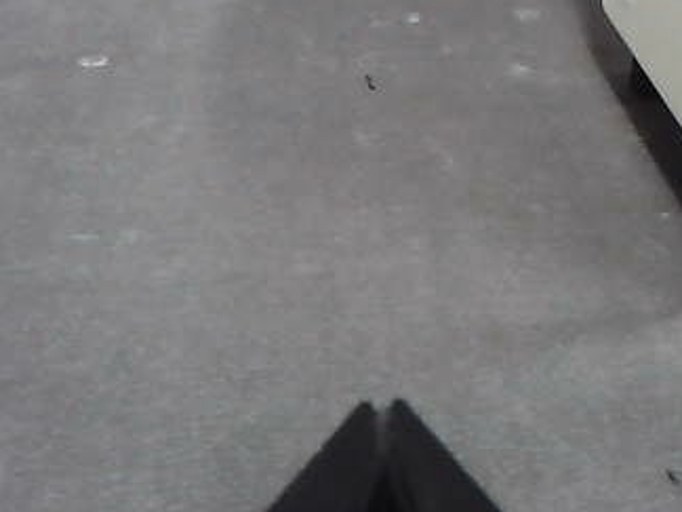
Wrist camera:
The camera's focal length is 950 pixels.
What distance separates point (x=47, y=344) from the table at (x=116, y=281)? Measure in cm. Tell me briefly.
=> It's about 3.6 cm.
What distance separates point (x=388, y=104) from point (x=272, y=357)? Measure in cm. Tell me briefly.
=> It's about 17.9 cm.
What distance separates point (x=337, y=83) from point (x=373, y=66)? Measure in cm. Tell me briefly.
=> It's about 2.6 cm.
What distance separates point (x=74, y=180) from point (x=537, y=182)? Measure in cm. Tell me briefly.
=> It's about 19.1 cm.
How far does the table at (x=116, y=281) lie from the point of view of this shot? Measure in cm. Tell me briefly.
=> I'd estimate 34.4 cm.
